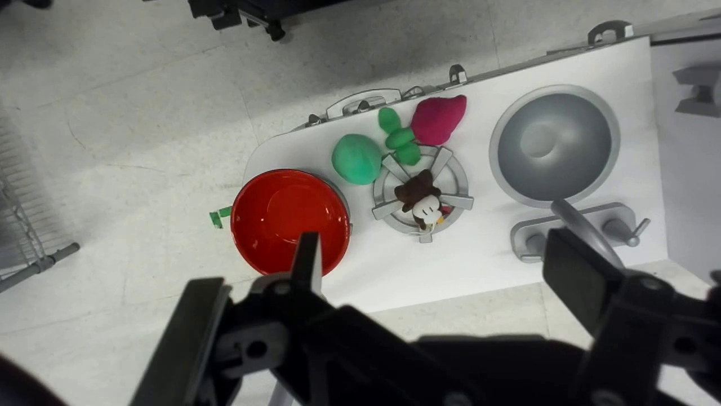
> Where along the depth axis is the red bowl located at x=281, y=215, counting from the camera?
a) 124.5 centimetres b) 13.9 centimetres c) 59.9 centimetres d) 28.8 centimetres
c
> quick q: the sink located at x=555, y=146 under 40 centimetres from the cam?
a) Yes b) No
b
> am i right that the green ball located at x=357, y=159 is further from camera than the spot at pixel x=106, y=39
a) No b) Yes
a
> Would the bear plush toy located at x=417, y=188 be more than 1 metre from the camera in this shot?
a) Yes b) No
b
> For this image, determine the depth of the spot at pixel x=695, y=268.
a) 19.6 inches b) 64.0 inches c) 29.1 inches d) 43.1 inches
a
